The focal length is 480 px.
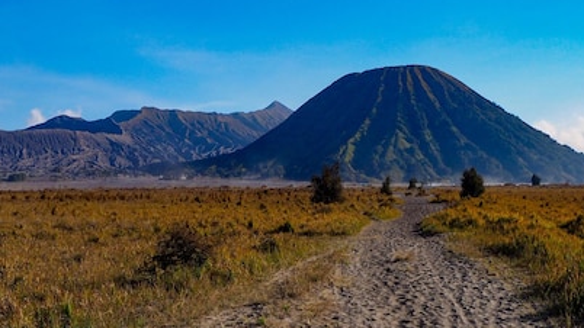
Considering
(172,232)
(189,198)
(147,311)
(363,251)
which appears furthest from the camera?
(189,198)

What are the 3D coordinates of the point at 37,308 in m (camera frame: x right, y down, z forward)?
(-4.84, 2.77, 10.07)

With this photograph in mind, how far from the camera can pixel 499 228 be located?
2156cm

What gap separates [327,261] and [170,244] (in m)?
4.76

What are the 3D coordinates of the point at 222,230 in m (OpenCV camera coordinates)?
(-3.20, 3.15, 23.72)

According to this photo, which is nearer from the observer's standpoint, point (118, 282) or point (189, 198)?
point (118, 282)

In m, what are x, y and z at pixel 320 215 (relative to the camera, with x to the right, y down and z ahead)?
(1.91, 3.33, 31.10)

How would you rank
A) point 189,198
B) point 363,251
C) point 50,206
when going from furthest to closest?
point 189,198, point 50,206, point 363,251

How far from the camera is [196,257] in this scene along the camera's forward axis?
46.8 ft

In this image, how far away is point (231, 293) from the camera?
37.8 feet

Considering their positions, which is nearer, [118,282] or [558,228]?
[118,282]

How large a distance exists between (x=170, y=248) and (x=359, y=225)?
15.2 m

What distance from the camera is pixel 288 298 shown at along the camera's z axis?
10.9 meters

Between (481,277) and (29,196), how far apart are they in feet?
227

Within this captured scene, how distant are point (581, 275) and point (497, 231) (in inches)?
446

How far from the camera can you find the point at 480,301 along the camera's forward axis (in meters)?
10.2

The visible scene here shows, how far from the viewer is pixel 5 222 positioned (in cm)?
2999

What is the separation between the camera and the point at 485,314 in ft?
30.0

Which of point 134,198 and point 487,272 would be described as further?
point 134,198

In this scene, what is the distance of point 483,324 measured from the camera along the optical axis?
8.48m

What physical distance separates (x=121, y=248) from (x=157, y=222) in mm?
9994

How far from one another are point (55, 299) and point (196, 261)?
3994 mm

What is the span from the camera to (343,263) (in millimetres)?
15685
